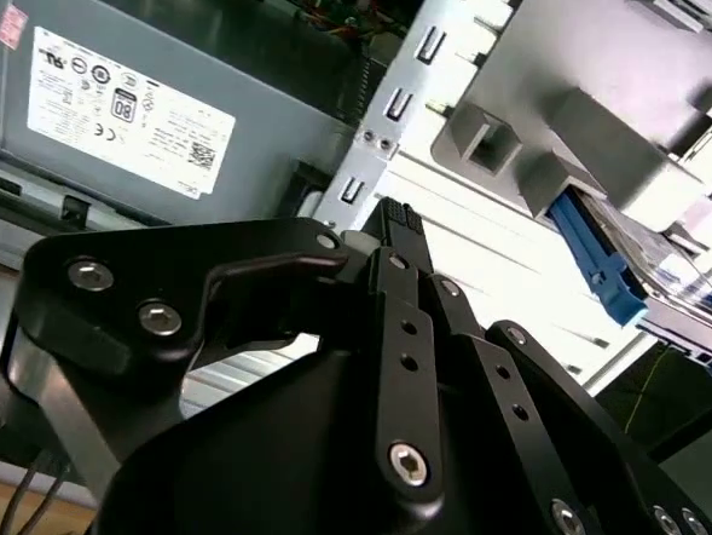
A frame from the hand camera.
Query: Is the surface at <179, 150> further back in the scene than the surface at <708, 471>? Yes or no?
Result: No
Query: how far apart the surface at <125, 7> and the surface at <179, 150>
No need to be exact.
Result: It comes to 5 centimeters.
Query: From where this photo was taken, how far away is the surface at <693, 190>? No need to be exact.
Result: About 21 centimeters from the camera.
Query: how far is it the surface at <80, 396> to the surface at <708, 471>
No need to be exact.
Result: They're about 206 centimeters apart.
Query: Camera-to-surface at <125, 7> range? No need to be exact.
Result: It's about 18 centimeters away.
